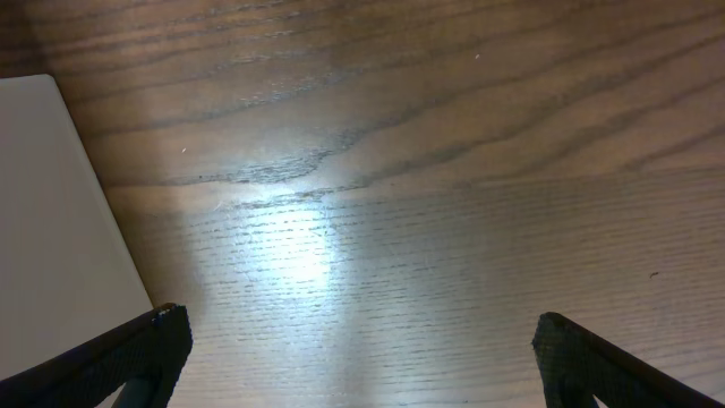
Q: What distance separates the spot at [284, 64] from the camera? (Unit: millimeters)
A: roughly 157 millimeters
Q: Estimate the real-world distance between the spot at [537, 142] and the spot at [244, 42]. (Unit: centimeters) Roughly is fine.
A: roughly 14 centimeters
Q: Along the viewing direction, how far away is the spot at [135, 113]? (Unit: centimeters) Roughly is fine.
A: roughly 17 centimeters
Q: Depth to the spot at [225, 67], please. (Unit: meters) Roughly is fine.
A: roughly 0.16 meters
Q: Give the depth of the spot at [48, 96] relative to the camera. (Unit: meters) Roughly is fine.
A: roughly 0.16 meters
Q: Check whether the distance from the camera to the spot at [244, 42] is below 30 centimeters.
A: yep
